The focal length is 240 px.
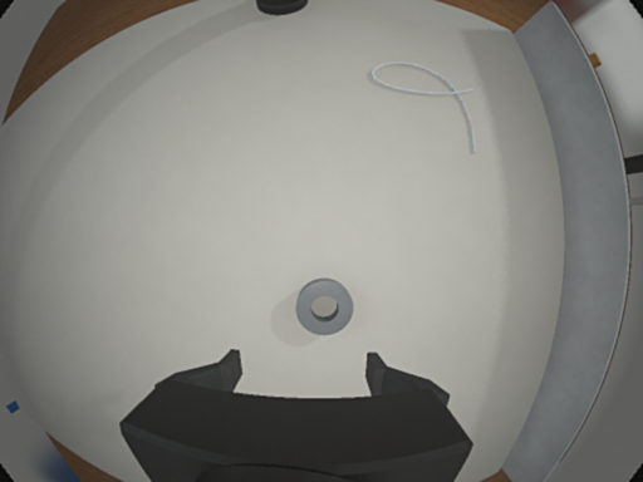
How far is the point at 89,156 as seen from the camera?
26.4cm

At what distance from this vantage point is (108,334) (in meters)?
0.276

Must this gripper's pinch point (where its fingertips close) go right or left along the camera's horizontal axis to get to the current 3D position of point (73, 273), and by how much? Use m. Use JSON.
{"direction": "left", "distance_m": 0.431}

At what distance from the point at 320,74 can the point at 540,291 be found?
20.30 inches

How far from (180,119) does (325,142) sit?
21.0 centimetres

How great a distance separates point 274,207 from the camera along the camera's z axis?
0.284 m

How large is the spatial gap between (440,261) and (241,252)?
0.255 m

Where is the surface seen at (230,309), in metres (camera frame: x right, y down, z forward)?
(-0.115, 0.087, 0.285)

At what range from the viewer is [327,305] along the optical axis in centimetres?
29.0

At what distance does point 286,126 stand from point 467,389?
1.628 feet

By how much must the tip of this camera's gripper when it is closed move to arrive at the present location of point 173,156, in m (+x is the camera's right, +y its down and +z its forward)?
(-0.189, -0.192, 0.138)

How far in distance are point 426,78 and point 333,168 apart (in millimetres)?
215

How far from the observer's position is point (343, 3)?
0.276 m

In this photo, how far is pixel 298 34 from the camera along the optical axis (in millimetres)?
276

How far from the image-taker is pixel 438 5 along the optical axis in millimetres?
283

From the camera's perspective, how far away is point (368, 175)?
28.8 centimetres

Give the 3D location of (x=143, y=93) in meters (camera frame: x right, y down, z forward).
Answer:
(-0.287, -0.238, 0.266)

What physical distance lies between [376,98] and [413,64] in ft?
0.323

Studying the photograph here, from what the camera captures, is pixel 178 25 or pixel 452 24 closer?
pixel 178 25

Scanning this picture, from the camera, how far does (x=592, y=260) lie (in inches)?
9.90

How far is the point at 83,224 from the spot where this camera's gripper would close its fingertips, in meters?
0.423

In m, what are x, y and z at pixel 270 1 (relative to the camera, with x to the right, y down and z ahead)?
(-0.081, -0.382, 0.247)
